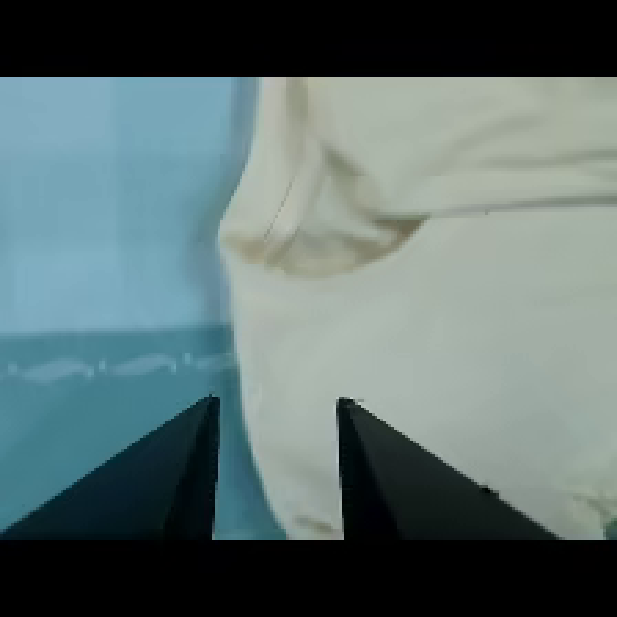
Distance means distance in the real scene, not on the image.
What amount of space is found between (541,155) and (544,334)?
9.4cm

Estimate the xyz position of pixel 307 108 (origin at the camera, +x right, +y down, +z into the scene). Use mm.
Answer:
(7, -79, 250)

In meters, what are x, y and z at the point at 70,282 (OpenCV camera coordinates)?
(-0.084, -0.014, 0.255)

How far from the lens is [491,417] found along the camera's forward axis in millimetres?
348

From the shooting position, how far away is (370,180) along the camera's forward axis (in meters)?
0.270

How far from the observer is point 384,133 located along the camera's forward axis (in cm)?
26.3

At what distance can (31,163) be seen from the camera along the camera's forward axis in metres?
0.232

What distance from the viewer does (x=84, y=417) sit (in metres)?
0.283

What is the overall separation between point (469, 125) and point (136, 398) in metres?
0.181

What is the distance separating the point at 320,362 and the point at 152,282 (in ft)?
0.285

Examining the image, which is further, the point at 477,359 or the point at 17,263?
the point at 477,359

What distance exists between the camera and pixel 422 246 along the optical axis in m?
0.291

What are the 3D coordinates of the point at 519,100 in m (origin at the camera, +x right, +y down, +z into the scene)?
(0.096, -0.090, 0.273)

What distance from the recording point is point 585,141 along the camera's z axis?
0.291 meters

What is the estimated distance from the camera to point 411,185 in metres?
0.276

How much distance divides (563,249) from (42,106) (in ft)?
0.771

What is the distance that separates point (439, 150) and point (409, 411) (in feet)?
0.429

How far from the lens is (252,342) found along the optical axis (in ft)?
0.947

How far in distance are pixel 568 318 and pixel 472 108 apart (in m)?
0.127
